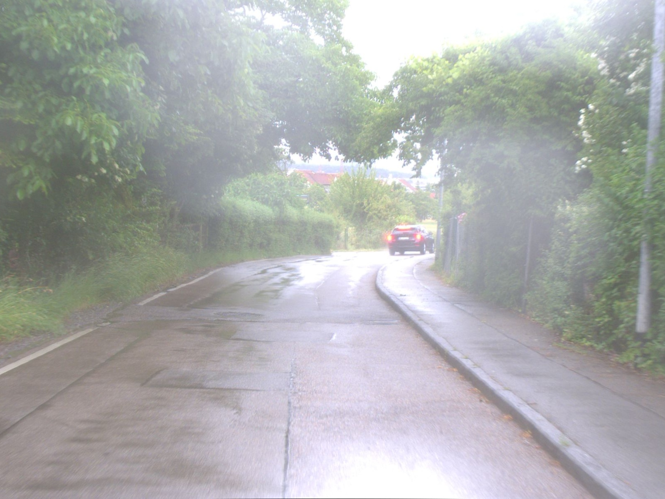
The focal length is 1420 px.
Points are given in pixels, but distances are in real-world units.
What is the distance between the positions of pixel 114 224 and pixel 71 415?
12.9 meters

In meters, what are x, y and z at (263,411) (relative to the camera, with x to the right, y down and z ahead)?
(-0.57, 1.33, 11.79)

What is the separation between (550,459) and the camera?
954cm

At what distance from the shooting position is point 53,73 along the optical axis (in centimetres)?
2055

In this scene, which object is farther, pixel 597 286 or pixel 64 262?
pixel 64 262

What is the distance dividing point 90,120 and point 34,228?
165 inches

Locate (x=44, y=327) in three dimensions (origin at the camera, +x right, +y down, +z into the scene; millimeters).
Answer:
(-3598, 973, 17783)

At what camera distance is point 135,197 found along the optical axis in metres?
25.7

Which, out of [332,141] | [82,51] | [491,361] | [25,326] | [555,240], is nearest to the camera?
[491,361]

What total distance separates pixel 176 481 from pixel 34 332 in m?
9.61

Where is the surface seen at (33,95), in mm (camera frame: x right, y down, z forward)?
(-3920, -2003, 18688)

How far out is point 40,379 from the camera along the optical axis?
45.9 ft

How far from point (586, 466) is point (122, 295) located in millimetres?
15392

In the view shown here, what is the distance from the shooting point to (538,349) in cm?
1783

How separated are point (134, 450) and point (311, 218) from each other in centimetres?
4981

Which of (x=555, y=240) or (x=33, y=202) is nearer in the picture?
(x=33, y=202)

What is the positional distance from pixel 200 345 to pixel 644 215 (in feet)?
20.7

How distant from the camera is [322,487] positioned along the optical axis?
330 inches

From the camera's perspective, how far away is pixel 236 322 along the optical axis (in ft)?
74.0

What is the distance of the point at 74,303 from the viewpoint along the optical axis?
19.6 metres

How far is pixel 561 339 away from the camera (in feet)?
62.6

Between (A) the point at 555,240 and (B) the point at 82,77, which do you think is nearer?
(B) the point at 82,77

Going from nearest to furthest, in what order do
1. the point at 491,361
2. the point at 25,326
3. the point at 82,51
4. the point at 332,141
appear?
the point at 491,361 < the point at 25,326 < the point at 82,51 < the point at 332,141
